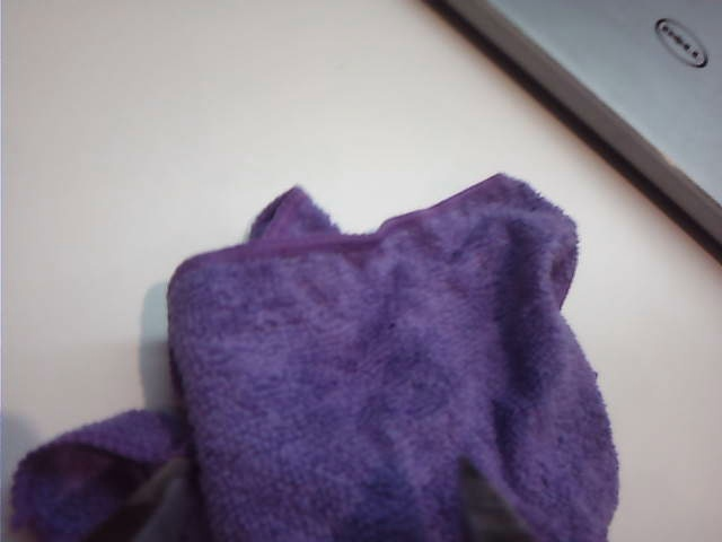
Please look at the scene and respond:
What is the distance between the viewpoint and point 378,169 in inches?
8.50

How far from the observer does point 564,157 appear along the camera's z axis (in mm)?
266

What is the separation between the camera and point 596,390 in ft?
0.581

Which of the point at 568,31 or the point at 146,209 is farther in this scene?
the point at 568,31

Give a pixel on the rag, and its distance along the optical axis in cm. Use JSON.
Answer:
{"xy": [395, 385], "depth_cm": 14.5}

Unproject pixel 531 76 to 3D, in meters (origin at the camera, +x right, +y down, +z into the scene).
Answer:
(0.090, -0.110, 0.288)

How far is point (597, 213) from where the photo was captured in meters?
0.257

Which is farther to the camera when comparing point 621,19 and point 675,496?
point 621,19

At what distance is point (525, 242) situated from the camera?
187 mm

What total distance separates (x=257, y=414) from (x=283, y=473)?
0.046 feet

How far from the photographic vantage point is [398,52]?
255 mm

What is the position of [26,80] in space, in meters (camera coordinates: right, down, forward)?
(-0.118, -0.066, 0.176)

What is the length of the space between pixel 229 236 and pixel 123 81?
0.073m

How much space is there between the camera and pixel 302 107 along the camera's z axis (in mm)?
216

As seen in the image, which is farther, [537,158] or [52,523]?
[537,158]

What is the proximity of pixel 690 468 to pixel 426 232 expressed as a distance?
14.7cm

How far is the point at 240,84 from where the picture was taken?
0.688 feet

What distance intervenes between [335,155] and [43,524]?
15.4cm
